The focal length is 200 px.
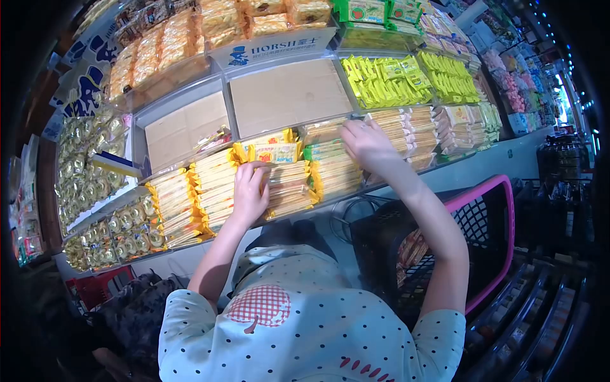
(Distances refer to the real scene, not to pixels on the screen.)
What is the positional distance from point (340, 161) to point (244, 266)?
36.0cm

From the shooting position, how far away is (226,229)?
35.5 cm

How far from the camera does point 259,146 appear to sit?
0.409 m

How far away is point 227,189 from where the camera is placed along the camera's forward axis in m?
0.431

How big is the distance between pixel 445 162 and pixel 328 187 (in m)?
0.450

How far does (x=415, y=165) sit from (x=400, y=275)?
0.398m

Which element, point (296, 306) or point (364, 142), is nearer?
point (296, 306)

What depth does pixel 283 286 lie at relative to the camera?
0.232m

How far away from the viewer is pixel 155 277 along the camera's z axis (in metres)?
1.211

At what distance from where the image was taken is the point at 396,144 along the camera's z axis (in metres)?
0.485

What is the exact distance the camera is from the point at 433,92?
18.73 inches

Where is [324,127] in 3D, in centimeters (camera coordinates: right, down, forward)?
(3.5, -16.6, 43.9)

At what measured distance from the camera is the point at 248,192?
345 mm

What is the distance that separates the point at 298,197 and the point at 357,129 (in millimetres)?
239

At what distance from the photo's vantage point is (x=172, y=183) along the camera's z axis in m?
0.414

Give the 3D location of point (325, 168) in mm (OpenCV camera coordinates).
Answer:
(40, -77, 503)

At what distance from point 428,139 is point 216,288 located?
2.281ft

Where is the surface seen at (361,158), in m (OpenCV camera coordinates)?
(0.085, -0.066, 0.314)

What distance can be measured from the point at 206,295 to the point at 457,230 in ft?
1.570
